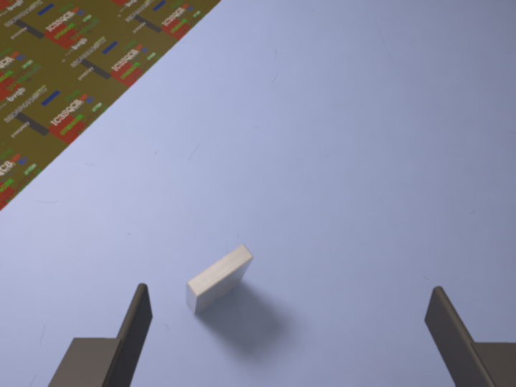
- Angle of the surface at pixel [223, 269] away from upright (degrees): 90°
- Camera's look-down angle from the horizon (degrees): 63°
